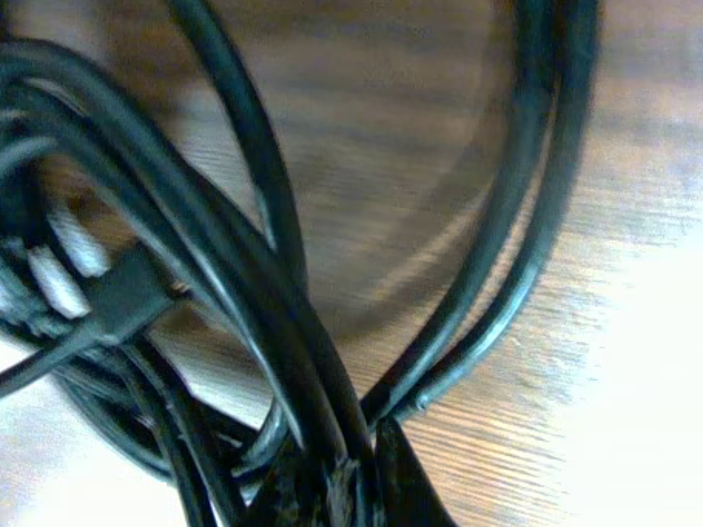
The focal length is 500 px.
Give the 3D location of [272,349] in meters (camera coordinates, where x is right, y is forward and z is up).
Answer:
(-0.012, 0.075, -0.013)

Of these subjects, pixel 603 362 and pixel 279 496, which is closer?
pixel 279 496

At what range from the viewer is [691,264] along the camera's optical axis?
87mm

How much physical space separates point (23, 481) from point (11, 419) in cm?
3.9

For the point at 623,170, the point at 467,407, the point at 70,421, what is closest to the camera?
the point at 623,170

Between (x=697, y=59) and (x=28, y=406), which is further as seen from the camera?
(x=28, y=406)

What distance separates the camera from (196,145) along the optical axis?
0.113 meters

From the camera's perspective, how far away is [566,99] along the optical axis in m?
0.082

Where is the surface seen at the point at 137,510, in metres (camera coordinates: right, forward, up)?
(-0.082, 0.193, -0.095)

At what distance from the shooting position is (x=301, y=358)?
0.077m

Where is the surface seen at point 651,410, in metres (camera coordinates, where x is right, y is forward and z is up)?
(0.062, 0.102, -0.030)

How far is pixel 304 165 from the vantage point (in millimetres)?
105

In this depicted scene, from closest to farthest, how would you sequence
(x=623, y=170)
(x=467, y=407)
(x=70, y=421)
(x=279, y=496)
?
1. (x=279, y=496)
2. (x=623, y=170)
3. (x=467, y=407)
4. (x=70, y=421)

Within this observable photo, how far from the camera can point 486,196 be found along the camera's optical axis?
3.74 inches

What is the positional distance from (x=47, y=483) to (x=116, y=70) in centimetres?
18.5

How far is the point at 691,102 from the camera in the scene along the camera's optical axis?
0.077m

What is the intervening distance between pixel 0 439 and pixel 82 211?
0.461 feet

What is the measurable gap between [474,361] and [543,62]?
60 mm

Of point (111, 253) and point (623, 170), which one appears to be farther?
point (111, 253)

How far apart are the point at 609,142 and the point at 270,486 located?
76mm

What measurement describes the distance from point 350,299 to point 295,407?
0.137 ft

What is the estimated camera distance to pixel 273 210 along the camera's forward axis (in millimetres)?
87

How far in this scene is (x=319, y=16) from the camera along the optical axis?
0.300ft
